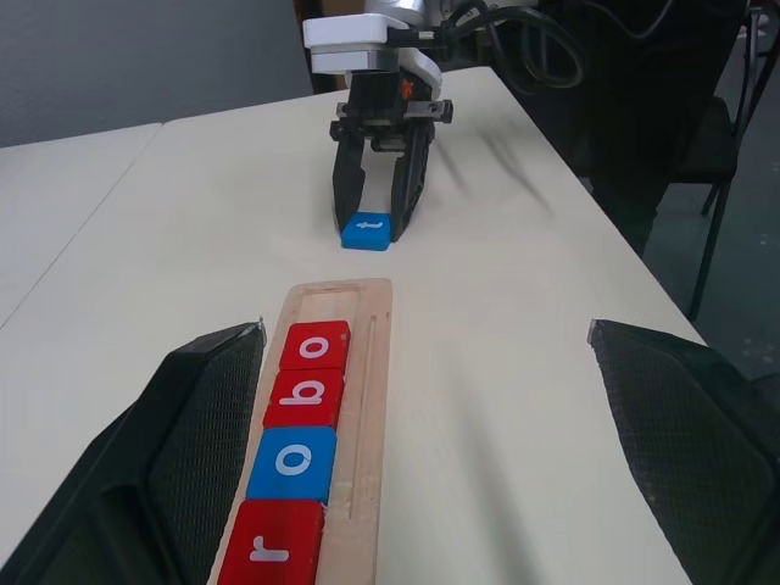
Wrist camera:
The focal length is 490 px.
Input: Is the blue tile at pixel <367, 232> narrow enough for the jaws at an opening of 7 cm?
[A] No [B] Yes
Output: B
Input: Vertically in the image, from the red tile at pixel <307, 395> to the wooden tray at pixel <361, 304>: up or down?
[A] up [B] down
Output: A
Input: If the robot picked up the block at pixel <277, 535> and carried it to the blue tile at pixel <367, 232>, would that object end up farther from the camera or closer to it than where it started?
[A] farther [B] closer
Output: A
